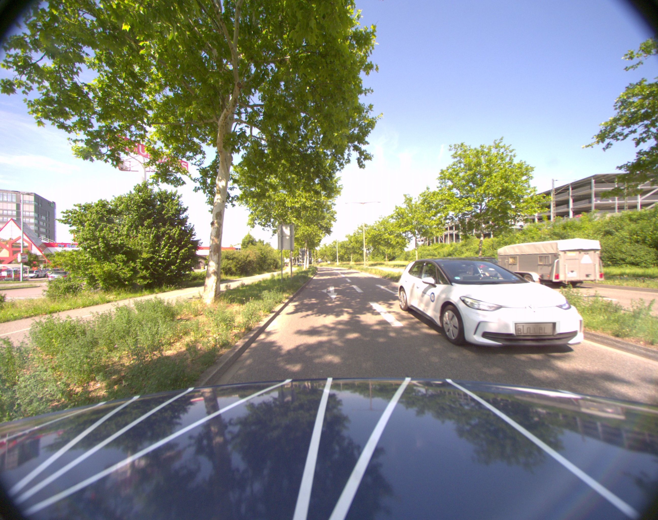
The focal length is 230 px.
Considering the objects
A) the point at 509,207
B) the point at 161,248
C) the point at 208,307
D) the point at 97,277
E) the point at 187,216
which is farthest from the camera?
the point at 509,207

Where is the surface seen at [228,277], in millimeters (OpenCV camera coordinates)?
(-10024, 1495, 22674)

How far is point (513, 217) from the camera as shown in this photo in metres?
20.8

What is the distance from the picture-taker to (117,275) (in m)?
11.4

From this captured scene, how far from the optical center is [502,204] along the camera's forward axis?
67.8ft

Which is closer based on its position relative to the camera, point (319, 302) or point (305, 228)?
point (319, 302)

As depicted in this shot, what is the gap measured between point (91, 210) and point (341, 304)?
15536mm

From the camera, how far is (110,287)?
11.7 metres

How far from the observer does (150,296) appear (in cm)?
1216

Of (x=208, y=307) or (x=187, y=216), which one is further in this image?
(x=187, y=216)

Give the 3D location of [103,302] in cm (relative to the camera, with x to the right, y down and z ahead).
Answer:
(-947, 166, 964)

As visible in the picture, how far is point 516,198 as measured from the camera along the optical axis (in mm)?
18913

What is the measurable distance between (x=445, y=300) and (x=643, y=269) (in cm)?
2505

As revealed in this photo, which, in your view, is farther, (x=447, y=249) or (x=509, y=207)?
(x=447, y=249)

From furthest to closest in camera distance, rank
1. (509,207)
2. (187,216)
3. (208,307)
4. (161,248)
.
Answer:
1. (509,207)
2. (187,216)
3. (161,248)
4. (208,307)

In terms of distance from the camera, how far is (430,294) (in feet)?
16.1

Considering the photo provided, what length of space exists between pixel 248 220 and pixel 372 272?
13.7 m

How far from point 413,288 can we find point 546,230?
1650 inches

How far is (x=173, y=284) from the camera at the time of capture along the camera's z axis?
14.9m

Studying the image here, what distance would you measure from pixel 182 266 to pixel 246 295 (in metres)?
6.52

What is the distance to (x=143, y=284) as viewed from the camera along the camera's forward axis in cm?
1232

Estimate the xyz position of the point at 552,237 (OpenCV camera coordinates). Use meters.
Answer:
(29.88, -3.43, 31.08)

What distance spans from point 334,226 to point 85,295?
30.4 meters
